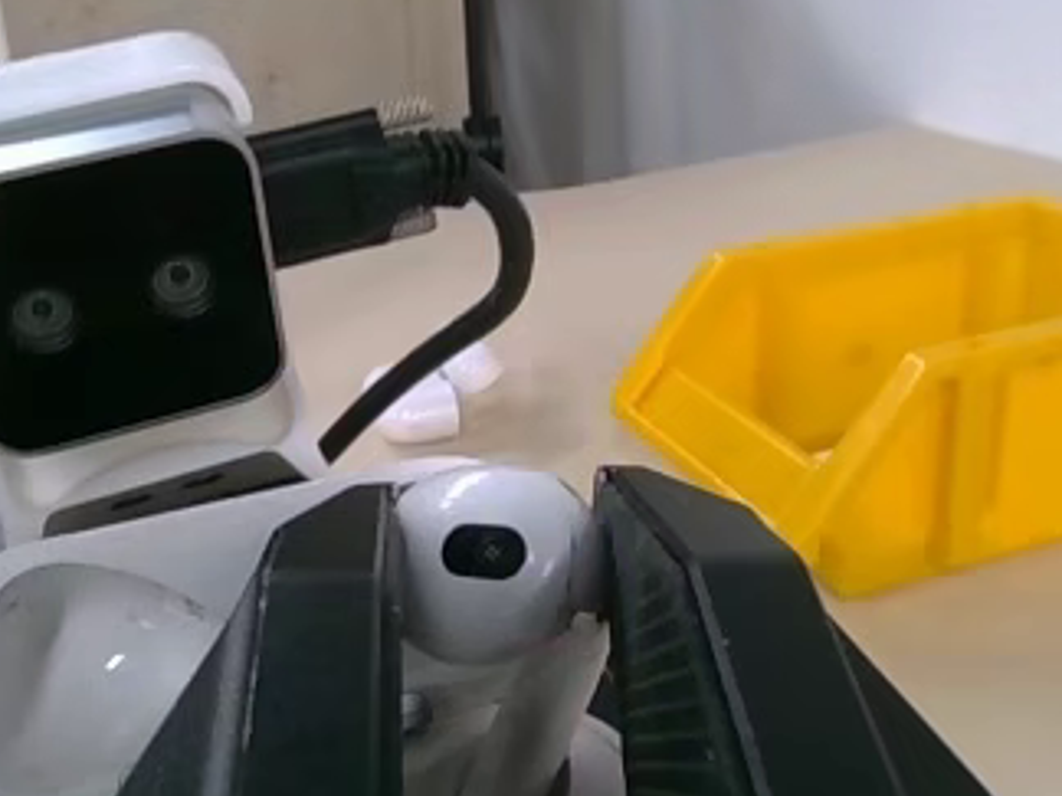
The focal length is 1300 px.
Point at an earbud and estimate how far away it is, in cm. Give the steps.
Location: (499, 542)
Edges: (491, 468), (503, 658)
Span in the image = √((503 − 491)² + (658 − 468)²) = 190 px
Physical span ≈ 1.4 cm
Depth = focal length × physical span ÷ span in the image = 1300 × 1.4 ÷ 190 = 9.6 cm
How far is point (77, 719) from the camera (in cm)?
11.0
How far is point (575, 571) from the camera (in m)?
0.10
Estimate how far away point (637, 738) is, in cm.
8.2
